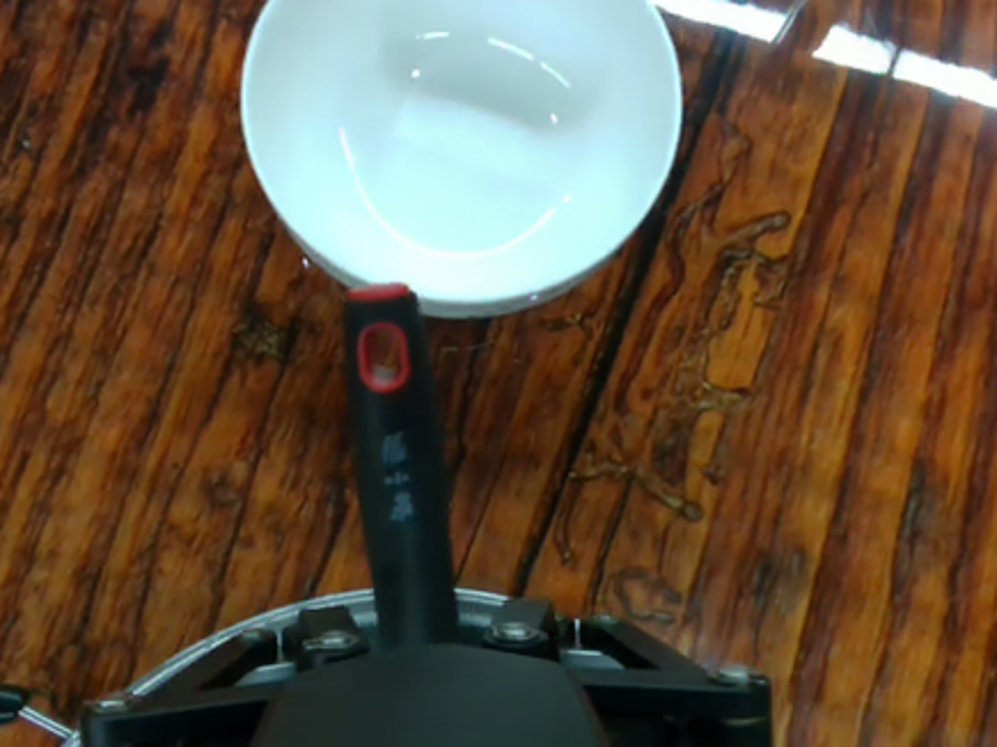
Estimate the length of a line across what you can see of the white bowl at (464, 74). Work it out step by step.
Physical size ≈ 15.4 cm
Edges: (244, 119), (679, 119)
Size in pixels = 679 - 244 = 435 px
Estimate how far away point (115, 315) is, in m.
0.419
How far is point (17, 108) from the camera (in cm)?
43.8
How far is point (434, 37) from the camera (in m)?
0.423
